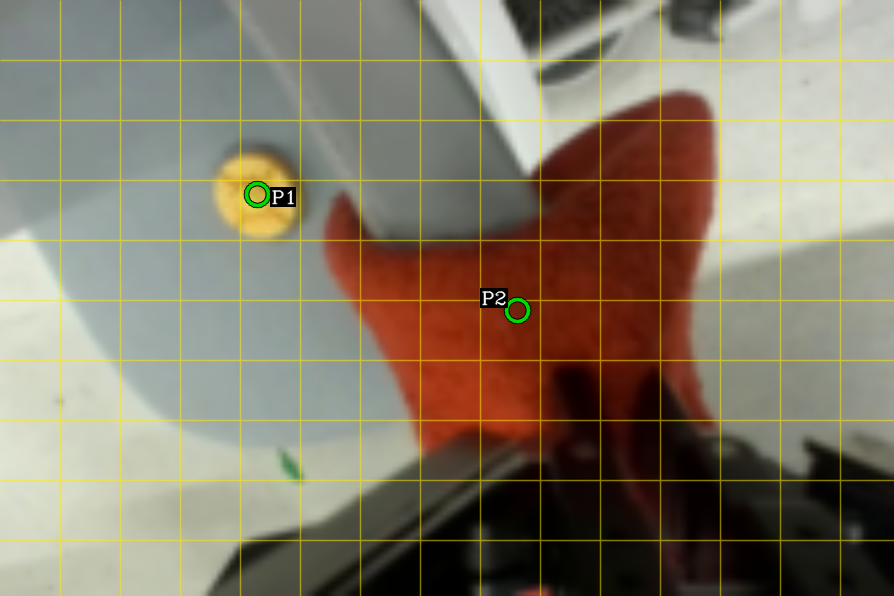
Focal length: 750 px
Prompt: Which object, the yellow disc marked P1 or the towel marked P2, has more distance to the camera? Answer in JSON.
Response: {"estimate": "yellow disc"}

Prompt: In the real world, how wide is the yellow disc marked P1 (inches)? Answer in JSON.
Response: {"estimate_in": 3.1}

